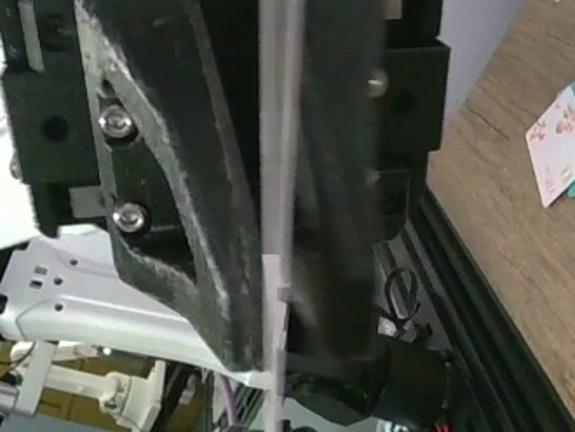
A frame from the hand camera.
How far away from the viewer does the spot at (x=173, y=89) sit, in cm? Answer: 10.7 cm.
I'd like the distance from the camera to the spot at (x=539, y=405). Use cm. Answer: 44.3 cm.
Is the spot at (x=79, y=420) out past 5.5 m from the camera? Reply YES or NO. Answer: NO.
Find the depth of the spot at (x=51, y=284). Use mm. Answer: 446 mm.
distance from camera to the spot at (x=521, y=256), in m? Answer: 0.510 m.
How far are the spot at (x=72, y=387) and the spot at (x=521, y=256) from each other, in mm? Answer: 1161 mm.
